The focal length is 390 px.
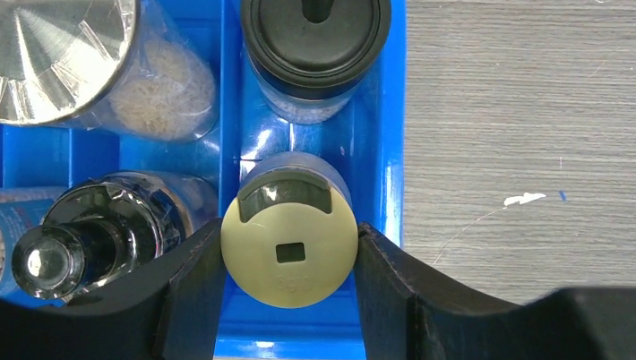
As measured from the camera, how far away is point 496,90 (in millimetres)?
276

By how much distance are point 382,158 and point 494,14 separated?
163 millimetres

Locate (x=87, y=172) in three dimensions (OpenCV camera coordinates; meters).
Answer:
(-0.135, -0.004, 0.218)

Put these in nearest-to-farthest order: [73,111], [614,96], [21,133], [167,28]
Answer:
[73,111], [167,28], [21,133], [614,96]

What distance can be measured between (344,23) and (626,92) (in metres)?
0.240

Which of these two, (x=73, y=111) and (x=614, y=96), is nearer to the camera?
(x=73, y=111)

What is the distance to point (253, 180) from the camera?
0.129 meters

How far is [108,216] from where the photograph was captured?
14.9cm

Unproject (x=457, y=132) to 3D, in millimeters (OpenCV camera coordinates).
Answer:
(97, -33, 275)

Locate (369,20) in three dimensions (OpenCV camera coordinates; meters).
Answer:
(0.020, -0.064, 0.155)

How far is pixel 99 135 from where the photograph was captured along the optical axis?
231mm

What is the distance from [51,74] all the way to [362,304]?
12.0 cm

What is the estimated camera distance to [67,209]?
0.493 feet

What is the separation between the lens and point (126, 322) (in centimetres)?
6.0

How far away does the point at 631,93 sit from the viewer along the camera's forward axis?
0.280 meters

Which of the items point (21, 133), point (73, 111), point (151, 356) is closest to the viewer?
point (151, 356)

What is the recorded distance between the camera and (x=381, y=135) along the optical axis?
0.617 ft

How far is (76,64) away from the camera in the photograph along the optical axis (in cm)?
10.8

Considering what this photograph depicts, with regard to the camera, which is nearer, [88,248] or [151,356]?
[151,356]

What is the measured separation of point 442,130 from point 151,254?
0.207 metres

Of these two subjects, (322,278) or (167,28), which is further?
(167,28)

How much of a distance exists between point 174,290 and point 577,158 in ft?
0.959

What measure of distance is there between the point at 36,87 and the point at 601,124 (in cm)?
32.9
